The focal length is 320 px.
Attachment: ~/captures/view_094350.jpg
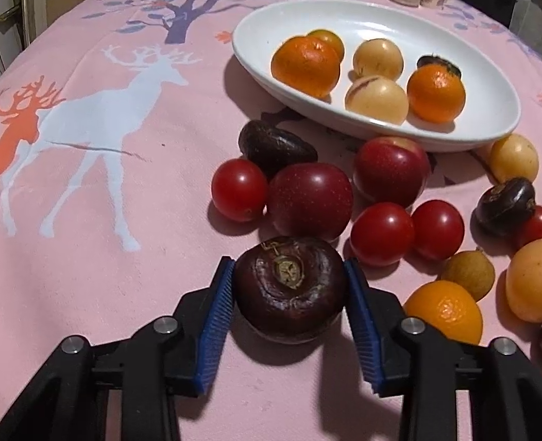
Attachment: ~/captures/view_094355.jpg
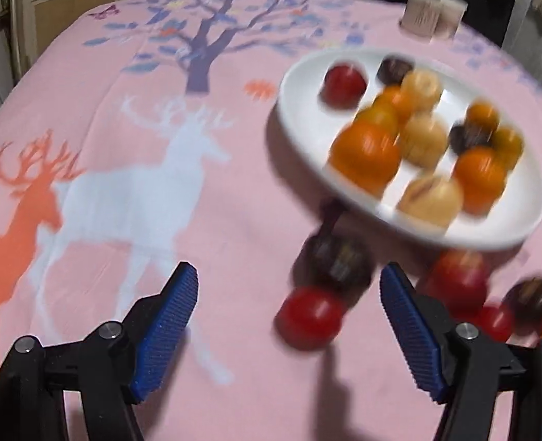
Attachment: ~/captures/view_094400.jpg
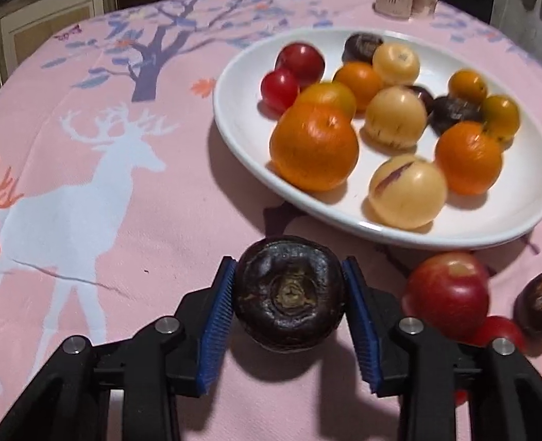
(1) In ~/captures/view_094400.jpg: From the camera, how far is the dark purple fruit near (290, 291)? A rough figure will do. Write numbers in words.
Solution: ten centimetres
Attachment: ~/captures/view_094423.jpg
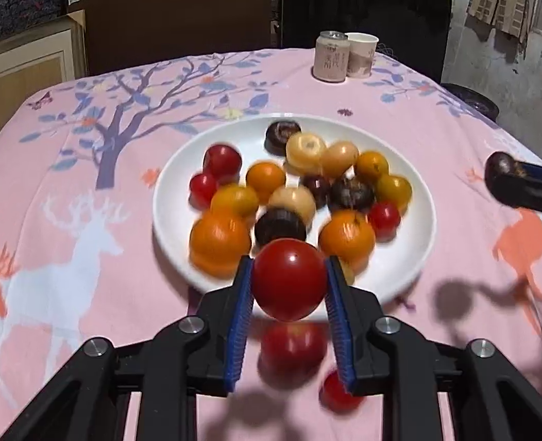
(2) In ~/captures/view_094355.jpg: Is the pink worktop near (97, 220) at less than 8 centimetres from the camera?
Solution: no
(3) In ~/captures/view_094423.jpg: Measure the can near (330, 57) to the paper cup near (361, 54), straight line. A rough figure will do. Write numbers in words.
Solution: seven centimetres
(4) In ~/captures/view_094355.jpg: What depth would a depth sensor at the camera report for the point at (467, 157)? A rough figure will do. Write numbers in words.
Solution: twenty centimetres
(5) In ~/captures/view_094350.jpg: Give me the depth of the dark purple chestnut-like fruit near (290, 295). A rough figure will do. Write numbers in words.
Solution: ten centimetres
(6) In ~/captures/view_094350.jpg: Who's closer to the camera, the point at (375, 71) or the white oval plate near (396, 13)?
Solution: the point at (375, 71)
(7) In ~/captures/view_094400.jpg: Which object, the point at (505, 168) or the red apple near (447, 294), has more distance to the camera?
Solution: the point at (505, 168)
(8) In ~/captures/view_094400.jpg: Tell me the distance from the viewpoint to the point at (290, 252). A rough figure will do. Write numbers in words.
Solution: eleven centimetres
